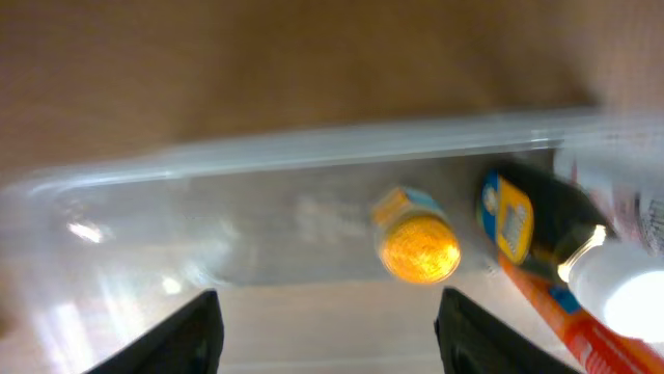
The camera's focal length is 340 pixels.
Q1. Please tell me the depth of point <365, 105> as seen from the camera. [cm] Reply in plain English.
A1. From where the picture was taken, point <365, 105> is about 20.9 cm away.

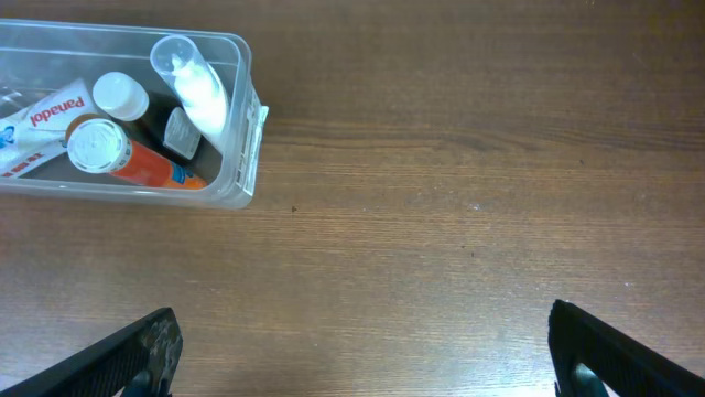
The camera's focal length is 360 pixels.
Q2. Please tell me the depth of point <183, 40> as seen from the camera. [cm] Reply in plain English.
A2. From where the picture was taken, point <183, 40> is about 22.6 cm away.

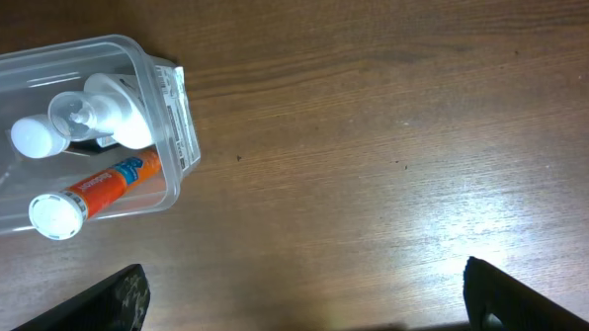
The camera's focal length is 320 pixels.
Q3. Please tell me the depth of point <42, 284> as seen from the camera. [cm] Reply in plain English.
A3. From where the picture was taken, point <42, 284> is about 39.4 cm away.

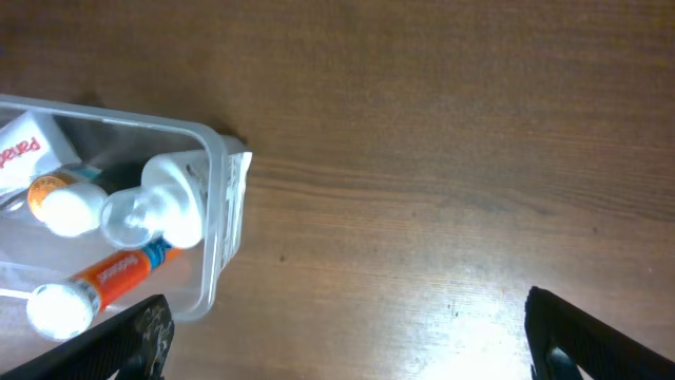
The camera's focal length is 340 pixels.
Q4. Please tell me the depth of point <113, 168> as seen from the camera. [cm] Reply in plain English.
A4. From where the picture was taken, point <113, 168> is about 31.7 cm away.

